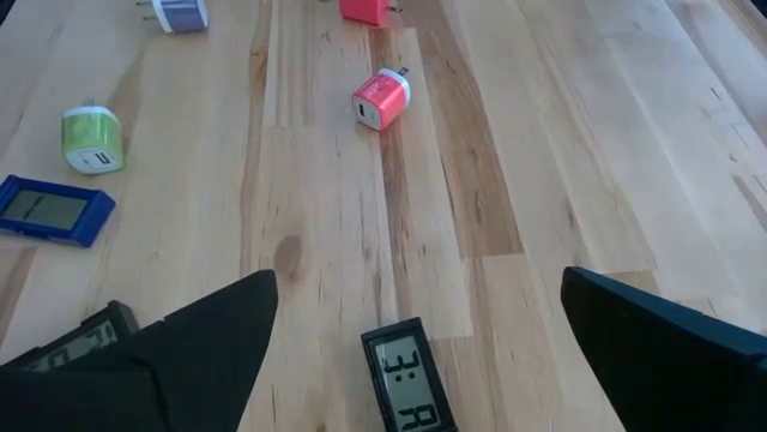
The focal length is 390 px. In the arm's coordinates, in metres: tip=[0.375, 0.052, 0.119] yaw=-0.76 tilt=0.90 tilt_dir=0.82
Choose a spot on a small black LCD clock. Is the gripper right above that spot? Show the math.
Small black LCD clock: pixel (404, 383)
Spot straight below the gripper: (412, 362)
Offset right in the picture: about -0.004 m
Offset up in the picture: about -0.010 m
Picture right, in the arm's axes = (cos(yaw), sin(yaw)) = (cos(-0.76), sin(-0.76)) = (0.725, -0.689)
Picture up, in the arm's axes = (-sin(yaw), cos(yaw)) = (0.689, 0.725)
Move = offset right * picture right + offset up * picture up = -0.004 * (0.725, -0.689) + (-0.010) * (0.689, 0.725) = (-0.010, -0.004) m
Goal = tip + move = (0.375, 0.052) + (-0.010, -0.004) = (0.365, 0.048) m
Distance to move = sqrt((-0.010)^2 + (-0.004)^2) = 0.011 m
Lined up (within 0.02 m)? 0.011 < 0.02, so yes
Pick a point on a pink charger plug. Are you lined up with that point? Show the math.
Pink charger plug: pixel (380, 99)
Spot straight below the gripper: (412, 362)
Offset right in the picture: about -0.020 m
Offset up in the picture: about 0.175 m
Picture right, in the arm's axes = (cos(yaw), sin(yaw)) = (cos(-0.76), sin(-0.76)) = (0.725, -0.689)
Picture up, in the arm's axes = (-sin(yaw), cos(yaw)) = (0.689, 0.725)
Move = offset right * picture right + offset up * picture up = -0.020 * (0.725, -0.689) + 0.175 * (0.689, 0.725) = (0.106, 0.141) m
Goal = tip + move = (0.375, 0.052) + (0.106, 0.141) = (0.481, 0.193) m
Distance to move = sqrt(0.106^2 + 0.141^2) = 0.176 m
Lined up (within 0.02 m)? 0.176 >= 0.02, so no
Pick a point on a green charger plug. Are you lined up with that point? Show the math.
Green charger plug: pixel (94, 138)
Spot straight below the gripper: (412, 362)
Offset right in the picture: about -0.205 m
Offset up in the picture: about 0.130 m
Picture right, in the arm's axes = (cos(yaw), sin(yaw)) = (cos(-0.76), sin(-0.76)) = (0.725, -0.689)
Picture up, in the arm's axes = (-sin(yaw), cos(yaw)) = (0.689, 0.725)
Move = offset right * picture right + offset up * picture up = -0.205 * (0.725, -0.689) + 0.130 * (0.689, 0.725) = (-0.059, 0.235) m
Goal = tip + move = (0.375, 0.052) + (-0.059, 0.235) = (0.316, 0.287) m
Distance to move = sqrt((-0.059)^2 + 0.235^2) = 0.242 m
Lined up (within 0.02 m)? 0.242 >= 0.02, so no
